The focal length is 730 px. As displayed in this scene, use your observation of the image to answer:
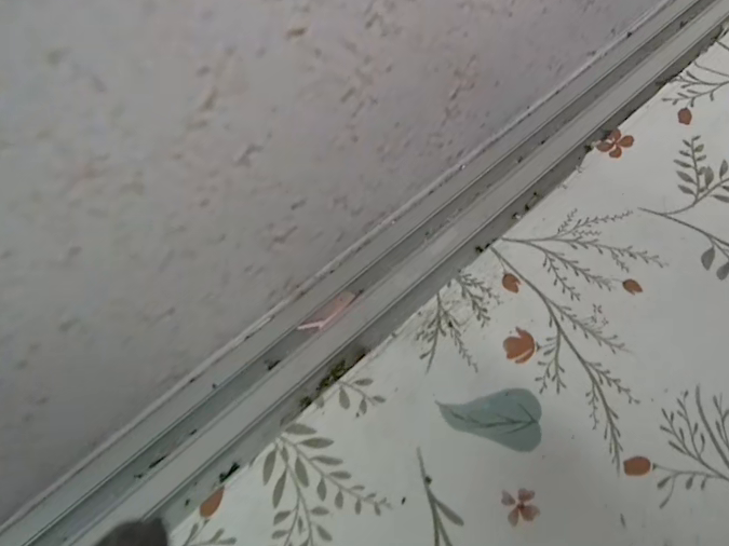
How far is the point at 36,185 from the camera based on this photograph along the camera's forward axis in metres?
0.236

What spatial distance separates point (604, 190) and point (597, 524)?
0.122 metres

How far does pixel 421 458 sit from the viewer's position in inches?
9.36

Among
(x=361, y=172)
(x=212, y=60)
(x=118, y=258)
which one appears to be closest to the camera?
(x=212, y=60)

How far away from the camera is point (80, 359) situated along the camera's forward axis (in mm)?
288

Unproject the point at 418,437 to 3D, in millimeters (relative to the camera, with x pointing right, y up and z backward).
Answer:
(19, -47, -241)

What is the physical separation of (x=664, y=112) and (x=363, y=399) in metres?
0.172

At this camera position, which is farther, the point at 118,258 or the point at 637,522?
the point at 118,258

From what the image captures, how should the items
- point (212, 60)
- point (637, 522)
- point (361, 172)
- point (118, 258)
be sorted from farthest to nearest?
1. point (361, 172)
2. point (118, 258)
3. point (212, 60)
4. point (637, 522)

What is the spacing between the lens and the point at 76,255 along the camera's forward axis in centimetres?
26.0

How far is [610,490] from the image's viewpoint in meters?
0.220

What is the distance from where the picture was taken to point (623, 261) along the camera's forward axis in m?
0.261

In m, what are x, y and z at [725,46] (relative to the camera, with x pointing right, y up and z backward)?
(0.173, 0.101, -0.314)

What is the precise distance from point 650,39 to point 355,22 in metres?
0.214

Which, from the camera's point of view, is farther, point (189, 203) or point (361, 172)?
point (361, 172)

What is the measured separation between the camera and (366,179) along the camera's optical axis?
1.068 feet

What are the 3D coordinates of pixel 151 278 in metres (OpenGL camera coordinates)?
(-0.073, 0.001, -0.285)

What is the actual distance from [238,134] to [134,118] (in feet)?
0.125

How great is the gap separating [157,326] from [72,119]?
94 mm

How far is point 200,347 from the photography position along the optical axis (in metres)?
0.322

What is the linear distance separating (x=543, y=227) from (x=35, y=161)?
16.9cm

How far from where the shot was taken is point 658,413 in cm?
22.8

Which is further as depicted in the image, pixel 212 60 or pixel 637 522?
pixel 212 60
